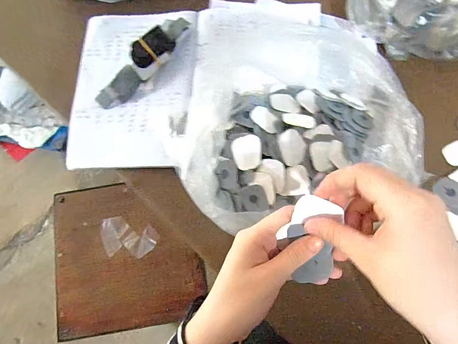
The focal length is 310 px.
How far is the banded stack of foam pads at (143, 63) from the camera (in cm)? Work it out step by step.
Edge pixels: (179, 17), (102, 108)
Real size ≈ 16.7 cm
Size in the image = √((179 − 102)² + (108 − 17)²) = 119 px
Distance = focal length × real size ÷ size in the image = 310 × 16.7 ÷ 119 = 43.5 cm
